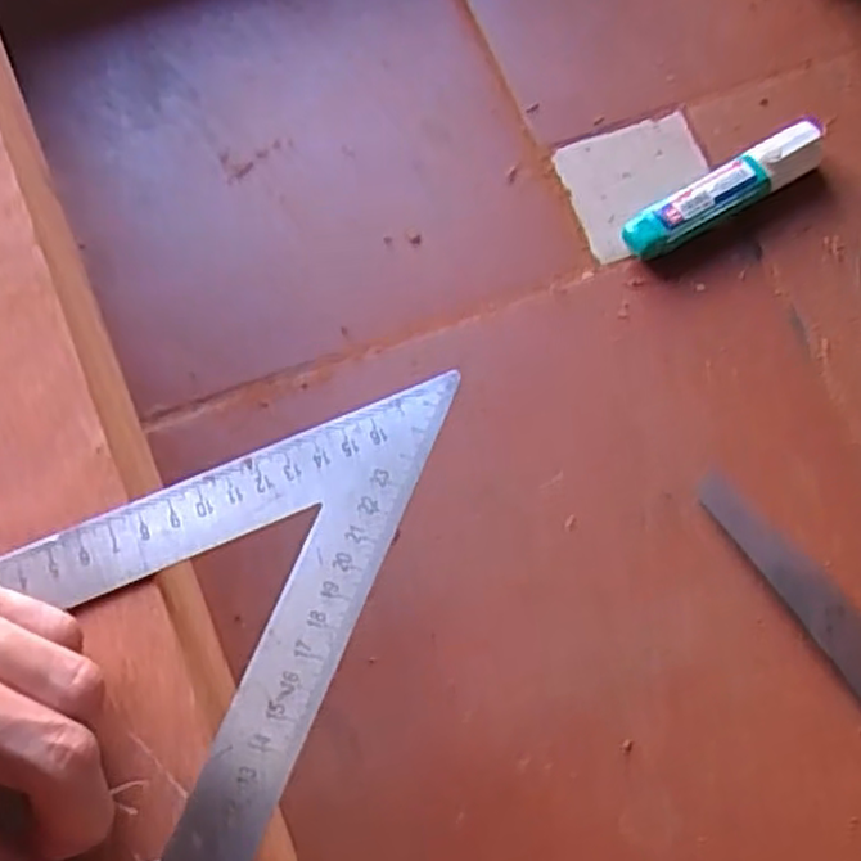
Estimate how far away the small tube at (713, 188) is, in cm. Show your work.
Opposite edges: (626, 247), (823, 136)
True size ~ 10.8 cm
Size in pixels = sqrt((823 - 626)**2 + (247 - 136)**2) = 226 px
Focal length ~ 920 px
Distance = focal length * true size / size in pixels = 920 * 10.8 / 226 = 44.0 cm
